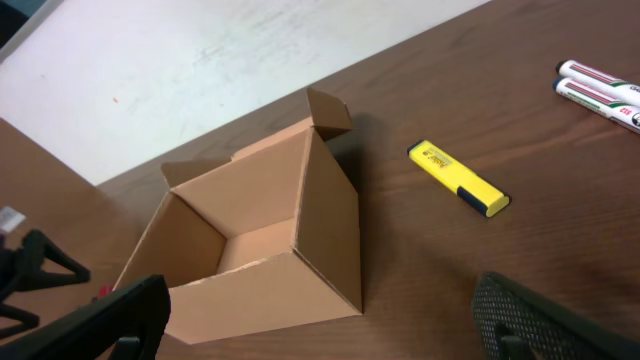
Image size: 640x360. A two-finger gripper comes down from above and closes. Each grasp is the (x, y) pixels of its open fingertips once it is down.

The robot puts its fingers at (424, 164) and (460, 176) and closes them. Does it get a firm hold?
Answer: No

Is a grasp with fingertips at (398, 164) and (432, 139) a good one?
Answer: No

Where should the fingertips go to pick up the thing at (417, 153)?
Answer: [[430, 191], [470, 162]]

